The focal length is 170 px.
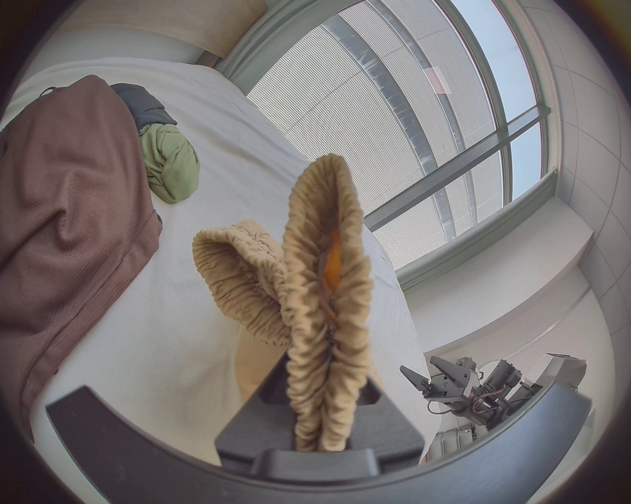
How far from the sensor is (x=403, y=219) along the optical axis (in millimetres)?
1409

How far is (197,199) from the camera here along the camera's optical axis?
219 mm

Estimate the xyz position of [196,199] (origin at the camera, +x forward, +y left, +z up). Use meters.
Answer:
(0.218, 0.179, 0.081)

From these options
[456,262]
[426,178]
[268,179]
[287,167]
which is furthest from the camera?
[456,262]

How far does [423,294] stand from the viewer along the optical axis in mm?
1792

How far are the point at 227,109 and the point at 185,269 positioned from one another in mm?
596

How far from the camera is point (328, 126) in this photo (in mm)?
968

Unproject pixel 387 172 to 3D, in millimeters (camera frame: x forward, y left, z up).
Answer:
(1214, -572, 641)

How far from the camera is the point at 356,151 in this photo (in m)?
1.10

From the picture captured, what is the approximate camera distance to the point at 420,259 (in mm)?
1676

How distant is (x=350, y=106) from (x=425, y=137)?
0.63 m

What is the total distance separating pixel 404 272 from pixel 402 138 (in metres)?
1.30

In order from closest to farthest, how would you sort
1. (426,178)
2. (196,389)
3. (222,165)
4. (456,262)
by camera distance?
1. (196,389)
2. (222,165)
3. (426,178)
4. (456,262)

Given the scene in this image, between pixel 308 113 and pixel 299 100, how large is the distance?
0.10 meters

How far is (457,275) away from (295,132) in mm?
2175

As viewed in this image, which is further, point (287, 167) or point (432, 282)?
point (432, 282)

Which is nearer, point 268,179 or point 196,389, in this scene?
point 196,389

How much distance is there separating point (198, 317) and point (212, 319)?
17 mm

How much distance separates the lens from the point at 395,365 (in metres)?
0.45

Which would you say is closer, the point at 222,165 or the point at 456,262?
the point at 222,165

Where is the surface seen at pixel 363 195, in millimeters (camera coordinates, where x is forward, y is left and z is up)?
(1364, -405, 481)

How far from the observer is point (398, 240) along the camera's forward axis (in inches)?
61.82

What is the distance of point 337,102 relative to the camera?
0.86 metres
